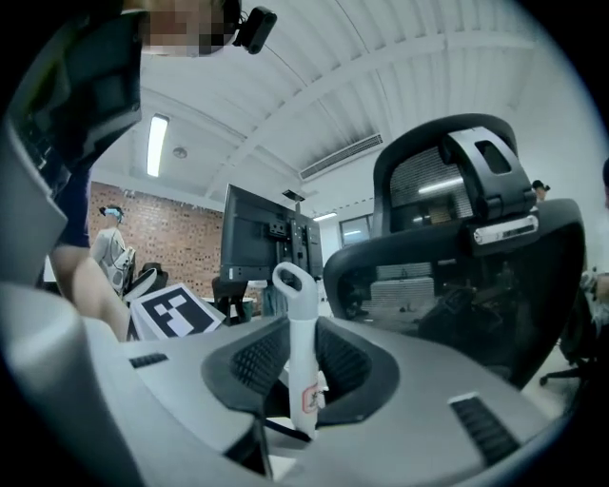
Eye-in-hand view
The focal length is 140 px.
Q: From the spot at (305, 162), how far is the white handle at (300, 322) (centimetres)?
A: The 3D distance between the spot at (305, 162) and the white handle at (300, 322) comes to 268.4 cm.
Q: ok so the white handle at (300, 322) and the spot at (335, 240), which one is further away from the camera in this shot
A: In this photo, of the white handle at (300, 322) and the spot at (335, 240), the more distant one is the spot at (335, 240).
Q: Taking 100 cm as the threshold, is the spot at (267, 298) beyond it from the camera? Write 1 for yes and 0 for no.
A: 1
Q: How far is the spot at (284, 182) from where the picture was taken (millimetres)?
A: The range from the camera to the spot at (284, 182) is 2881 mm.
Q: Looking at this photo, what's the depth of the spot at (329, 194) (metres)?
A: From where the picture was taken, the spot at (329, 194) is about 3.373 m away.
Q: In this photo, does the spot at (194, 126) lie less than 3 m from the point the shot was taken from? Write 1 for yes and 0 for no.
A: 1
